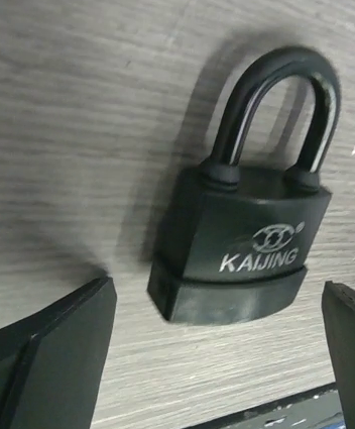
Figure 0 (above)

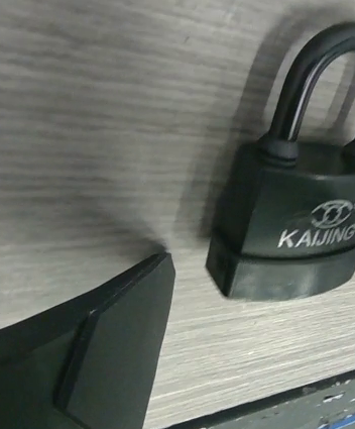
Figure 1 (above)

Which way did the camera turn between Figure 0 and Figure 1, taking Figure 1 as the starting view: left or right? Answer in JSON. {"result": "right"}
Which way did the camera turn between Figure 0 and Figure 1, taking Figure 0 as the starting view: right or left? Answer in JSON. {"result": "left"}
